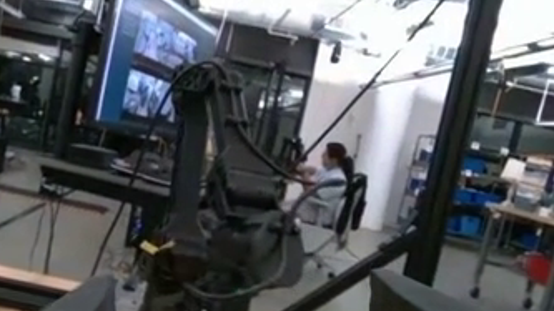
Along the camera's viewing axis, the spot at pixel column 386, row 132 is 5.3 m out.
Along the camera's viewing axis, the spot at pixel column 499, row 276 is 5.7 m out.
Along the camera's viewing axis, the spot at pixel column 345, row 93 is 5.4 m out.
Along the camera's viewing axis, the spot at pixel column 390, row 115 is 5.3 m out.
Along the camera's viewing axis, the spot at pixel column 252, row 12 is 5.2 m out.
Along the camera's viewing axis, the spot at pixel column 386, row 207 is 5.2 m out.
